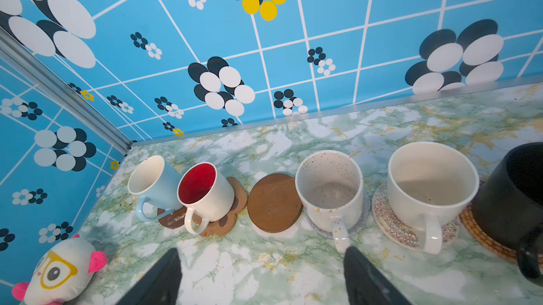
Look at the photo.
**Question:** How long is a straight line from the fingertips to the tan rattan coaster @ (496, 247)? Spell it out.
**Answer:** thirty-five centimetres

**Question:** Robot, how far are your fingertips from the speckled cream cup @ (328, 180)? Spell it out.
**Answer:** thirty centimetres

